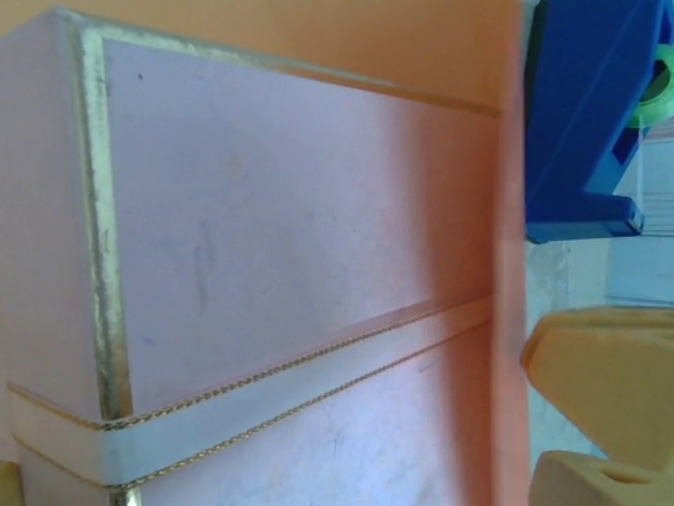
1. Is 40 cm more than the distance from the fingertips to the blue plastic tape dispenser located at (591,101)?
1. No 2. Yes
2
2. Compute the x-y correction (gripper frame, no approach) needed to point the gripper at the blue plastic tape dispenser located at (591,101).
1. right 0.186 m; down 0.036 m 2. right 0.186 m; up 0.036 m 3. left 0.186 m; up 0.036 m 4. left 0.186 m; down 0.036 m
2
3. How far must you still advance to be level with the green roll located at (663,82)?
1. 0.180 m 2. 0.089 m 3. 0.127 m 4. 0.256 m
4
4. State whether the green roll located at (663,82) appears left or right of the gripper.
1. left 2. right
2
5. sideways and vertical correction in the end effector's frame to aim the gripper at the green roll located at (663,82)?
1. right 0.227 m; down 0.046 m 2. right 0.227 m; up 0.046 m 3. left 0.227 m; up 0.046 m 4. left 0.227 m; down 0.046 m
2
